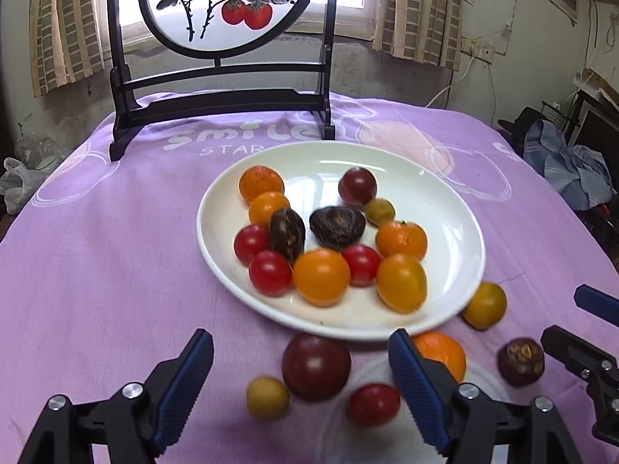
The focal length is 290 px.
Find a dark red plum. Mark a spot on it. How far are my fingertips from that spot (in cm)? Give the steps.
Where the fingertips would meet: at (299, 335), depth ≈ 13.1 cm
Dark red plum: at (316, 366), depth ≈ 14.4 cm
Forward = object depth - fingertip depth = 14.4 - 13.1 = 1.3 cm
Right of the fingertips ≈ 0.9 cm
Down from the fingertips ≈ 2.1 cm
Distance = sqrt(forward^2 + right^2 + down^2) = sqrt(1.3^2 + 0.9^2 + 2.1^2) = 2.6 cm
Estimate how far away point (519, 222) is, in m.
0.295
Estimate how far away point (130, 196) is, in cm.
28.0
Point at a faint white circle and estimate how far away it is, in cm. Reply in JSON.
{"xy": [397, 457], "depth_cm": 13.6}
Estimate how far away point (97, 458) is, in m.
0.114
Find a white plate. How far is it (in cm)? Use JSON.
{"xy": [453, 215], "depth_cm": 25.7}
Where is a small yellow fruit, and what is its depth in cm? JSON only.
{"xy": [267, 396], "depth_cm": 14.4}
